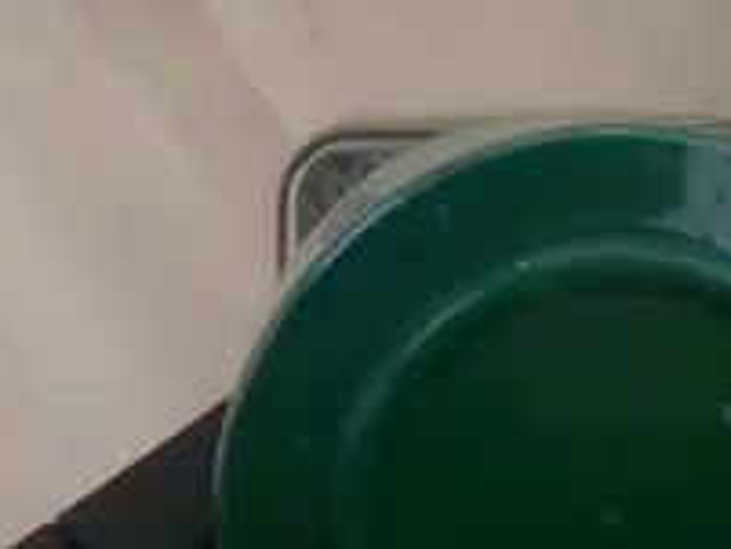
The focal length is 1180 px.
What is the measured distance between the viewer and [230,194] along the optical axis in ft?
0.69

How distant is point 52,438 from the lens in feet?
0.69

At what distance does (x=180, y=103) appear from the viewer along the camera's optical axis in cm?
21.3

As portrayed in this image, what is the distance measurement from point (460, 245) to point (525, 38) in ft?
0.47

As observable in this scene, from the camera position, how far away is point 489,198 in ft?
0.22

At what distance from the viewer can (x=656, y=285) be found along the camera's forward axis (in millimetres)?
67

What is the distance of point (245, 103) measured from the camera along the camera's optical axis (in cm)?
21.1

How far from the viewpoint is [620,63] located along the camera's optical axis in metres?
0.20

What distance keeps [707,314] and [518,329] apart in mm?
11

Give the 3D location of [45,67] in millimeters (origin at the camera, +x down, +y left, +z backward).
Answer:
(-38, 58, -218)

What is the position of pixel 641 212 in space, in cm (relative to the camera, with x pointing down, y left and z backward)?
(-0.4, -1.6, -6.7)

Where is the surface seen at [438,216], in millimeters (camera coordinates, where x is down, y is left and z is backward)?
(-3, -4, -68)

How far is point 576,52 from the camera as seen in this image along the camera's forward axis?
201 mm

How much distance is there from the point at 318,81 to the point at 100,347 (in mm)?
60

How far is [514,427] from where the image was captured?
0.224 ft
